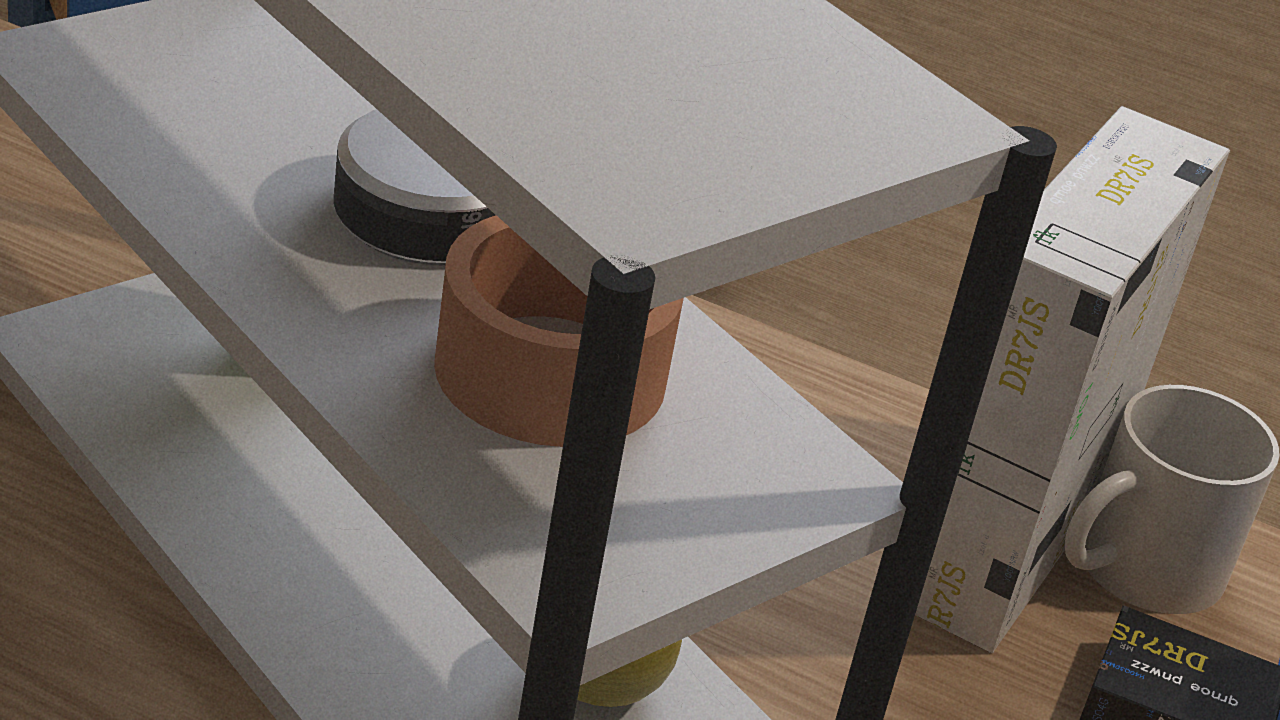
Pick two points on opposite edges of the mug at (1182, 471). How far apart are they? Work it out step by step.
Real size: about 11.6 cm
Opposite edges: (1128, 602), (1215, 393)
Apparent size = sqrt((1215 - 1128)^2 + (602 - 393)^2) = 226 px
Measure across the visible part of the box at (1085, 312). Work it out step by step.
Real size: about 26.8 cm
Opposite edges: (968, 641), (1154, 120)
Apparent size = sqrt((1154 - 968)^2 + (641 - 120)^2) = 553 px
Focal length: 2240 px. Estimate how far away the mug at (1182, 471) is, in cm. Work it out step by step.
Distance from the camera = focal length * real size / apparent size = 2240 * 11.6 / 226 = 115.0 cm
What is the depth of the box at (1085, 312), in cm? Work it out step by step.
Distance from the camera = focal length * real size / apparent size = 2240 * 26.8 / 553 = 108.6 cm
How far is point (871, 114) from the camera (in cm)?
78.1
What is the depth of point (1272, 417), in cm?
288.3
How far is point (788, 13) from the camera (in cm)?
83.2
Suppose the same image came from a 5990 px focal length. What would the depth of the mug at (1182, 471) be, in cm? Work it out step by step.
Distance from the camera = focal length * real size / apparent size = 5990 * 11.6 / 226 = 307.5 cm
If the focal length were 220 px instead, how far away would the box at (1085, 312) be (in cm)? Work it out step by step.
Distance from the camera = focal length * real size / apparent size = 220 * 26.8 / 553 = 10.7 cm
